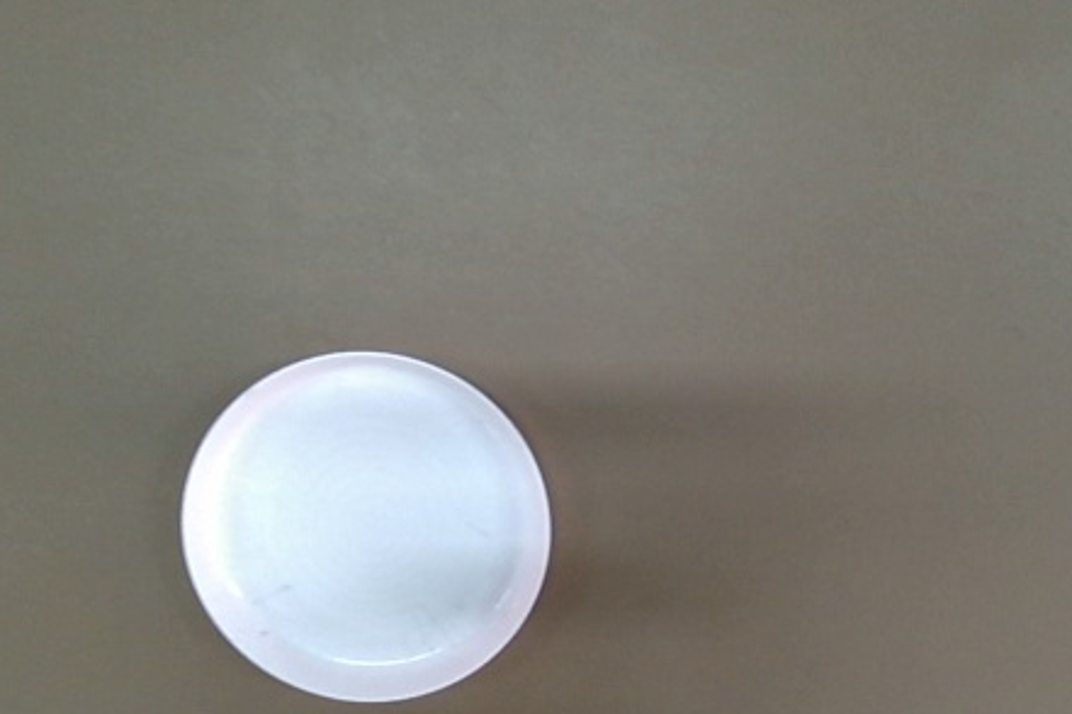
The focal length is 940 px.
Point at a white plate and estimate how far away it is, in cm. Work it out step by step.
Location: (365, 525)
Edges: (183, 527), (550, 527)
Apparent size = 550 − 183 = 367 px
Actual size ≈ 18.6 cm
Distance from the camera = focal length × actual size ÷ apparent size = 940 × 18.6 ÷ 367 = 47.6 cm
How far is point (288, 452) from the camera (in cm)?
48.4
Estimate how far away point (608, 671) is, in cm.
52.1
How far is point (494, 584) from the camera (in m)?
0.504
